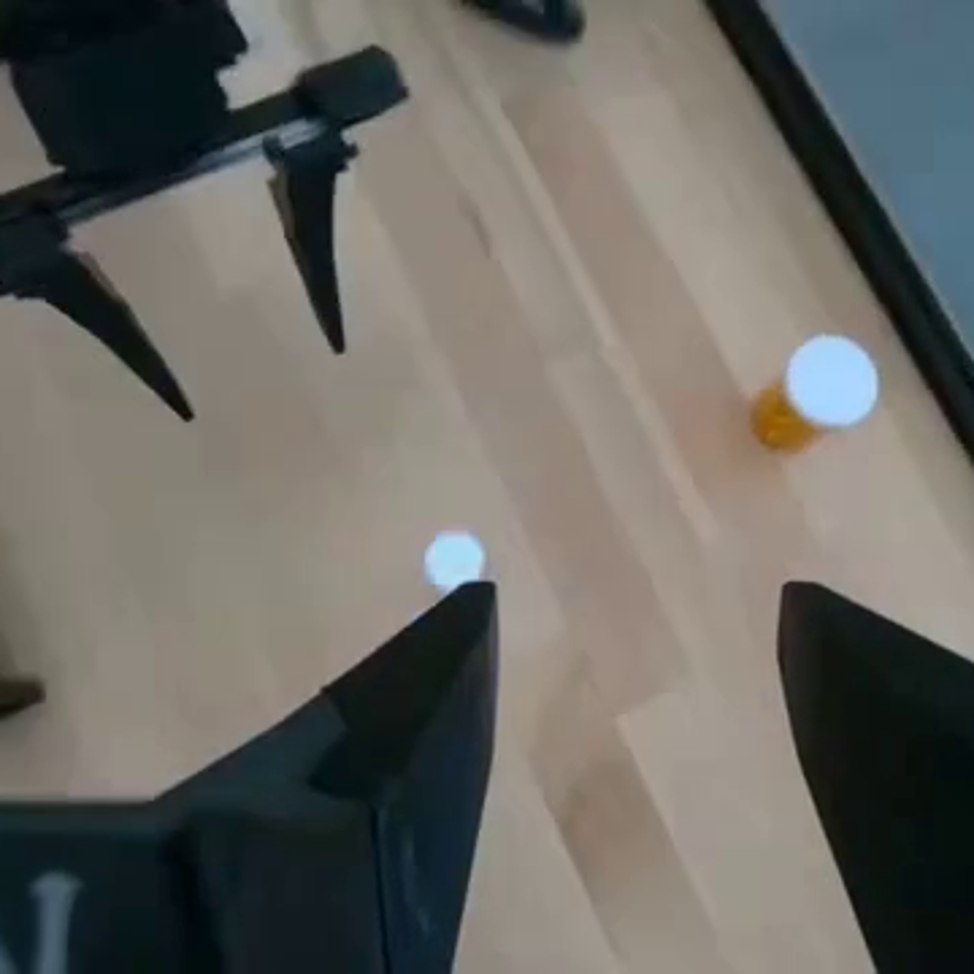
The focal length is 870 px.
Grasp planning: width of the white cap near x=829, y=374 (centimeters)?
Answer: Around 4.5 centimetres.
